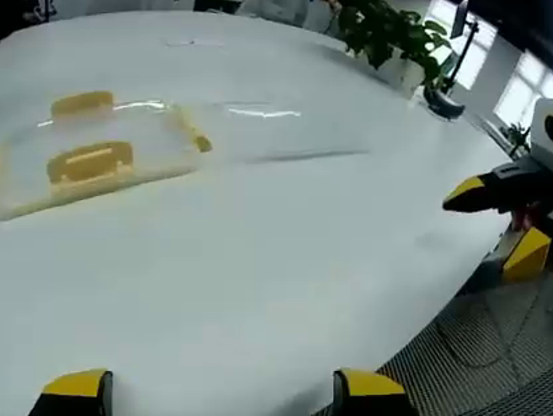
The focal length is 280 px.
If I drew a straight line from pixel (x=228, y=56) to pixel (x=377, y=172), how long would it be?
a: 461 millimeters b: 317 millimeters c: 217 millimeters
=> b: 317 millimeters
If I drew a straight line from pixel (x=277, y=171) to pixel (x=351, y=277), how long would it be?
a: 104 millimeters b: 48 millimeters
=> a: 104 millimeters
If I drew a straight line from pixel (x=316, y=220) to pixel (x=62, y=35), how long would it be?
a: 425 millimeters b: 757 millimeters c: 239 millimeters d: 134 millimeters
=> b: 757 millimeters
which is deeper pixel (x=228, y=56) or pixel (x=277, y=171)
a: pixel (x=228, y=56) b: pixel (x=277, y=171)
=> a: pixel (x=228, y=56)
Which lies at a shorter distance from the camera: pixel (x=377, y=172) or pixel (x=400, y=137)?
a: pixel (x=377, y=172) b: pixel (x=400, y=137)
=> a: pixel (x=377, y=172)
